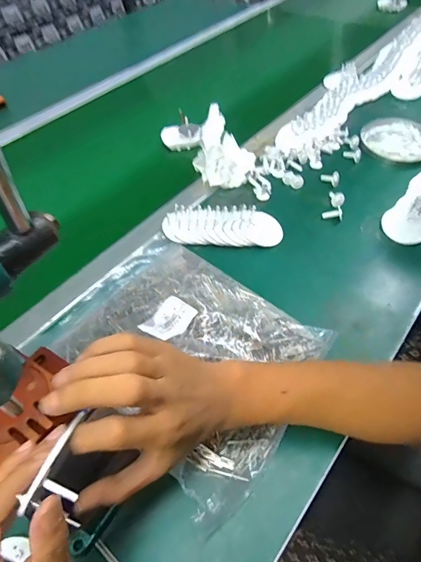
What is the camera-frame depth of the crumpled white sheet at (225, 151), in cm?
60.7
